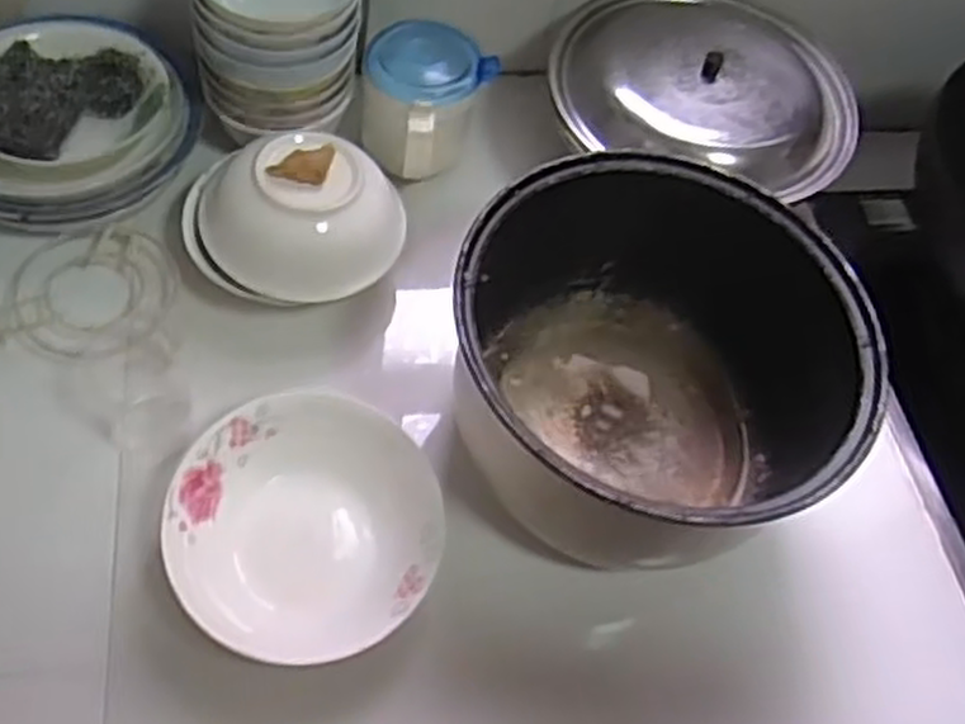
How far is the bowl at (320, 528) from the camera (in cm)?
55.3
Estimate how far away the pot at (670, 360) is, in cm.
58.0
